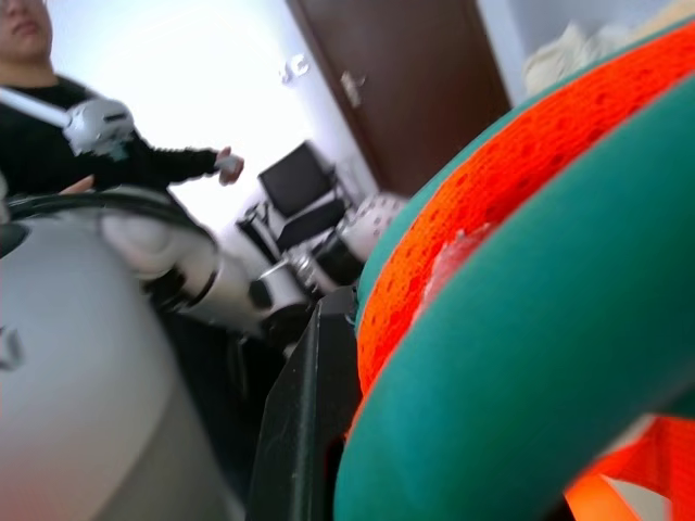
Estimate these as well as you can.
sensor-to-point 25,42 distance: 93.3 cm
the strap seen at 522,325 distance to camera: 5.0 cm
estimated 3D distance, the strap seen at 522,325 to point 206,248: 31.4 cm
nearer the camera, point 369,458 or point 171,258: point 369,458
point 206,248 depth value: 33.6 cm
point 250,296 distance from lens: 36.6 cm
